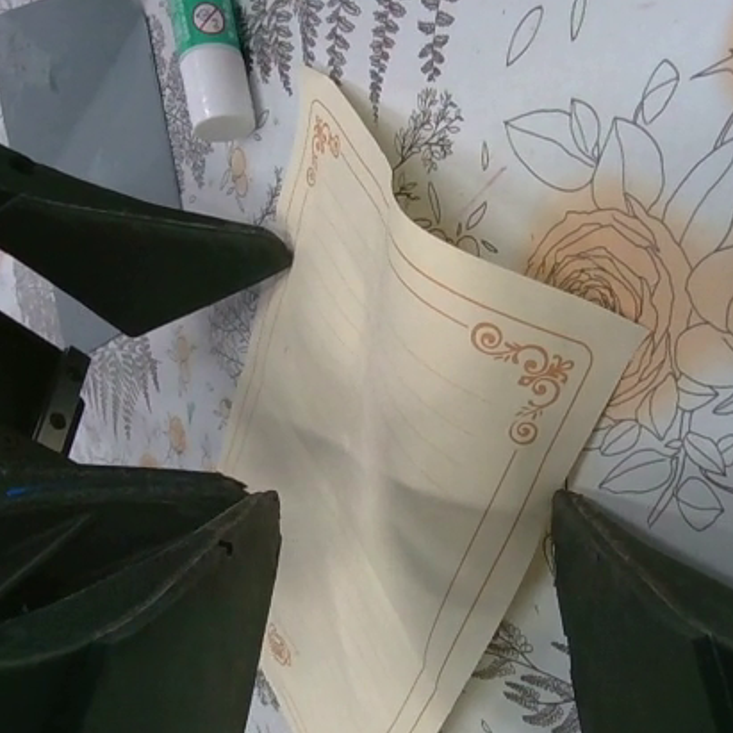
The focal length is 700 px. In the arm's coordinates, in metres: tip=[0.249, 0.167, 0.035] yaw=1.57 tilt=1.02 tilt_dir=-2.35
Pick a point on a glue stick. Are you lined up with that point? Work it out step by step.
Glue stick: pixel (213, 65)
Where the gripper would land if lowered vertically: (482, 486)
Error right in the image ≈ -0.105 m
Error up in the image ≈ 0.108 m
Image right, in the arm's axes = (cos(yaw), sin(yaw)) = (cos(1.57), sin(1.57)) = (0.001, 1.000)
Image up, in the arm's axes = (-sin(yaw), cos(yaw)) = (-1.000, 0.001)
Move = error right × image right + error up × image up = -0.105 × (0.001, 1.000) + 0.108 × (-1.000, 0.001) = (-0.108, -0.105) m
Goal = tip + move = (0.249, 0.167) + (-0.108, -0.105) = (0.141, 0.062) m
Length of the move = √((-0.108)² + (-0.105)²) = 0.151 m
Lined up (within 0.02 m)? 0.151 ≥ 0.02, so no
